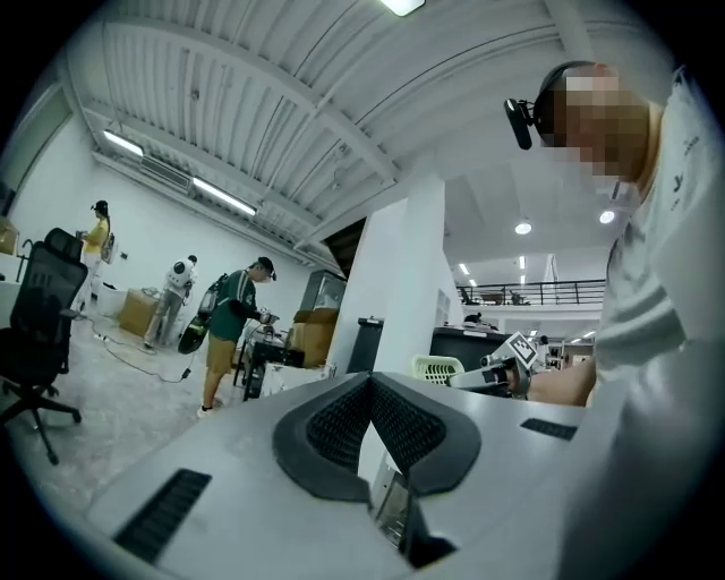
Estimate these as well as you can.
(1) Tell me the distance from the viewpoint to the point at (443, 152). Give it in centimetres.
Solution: 125.0 centimetres.
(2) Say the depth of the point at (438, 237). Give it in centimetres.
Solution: 117.3 centimetres.
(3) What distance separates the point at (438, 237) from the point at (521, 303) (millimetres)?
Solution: 6925 millimetres.
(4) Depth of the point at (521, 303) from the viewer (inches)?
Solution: 209.2 inches.
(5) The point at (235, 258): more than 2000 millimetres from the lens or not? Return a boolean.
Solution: True
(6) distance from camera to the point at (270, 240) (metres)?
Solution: 3.393 metres.
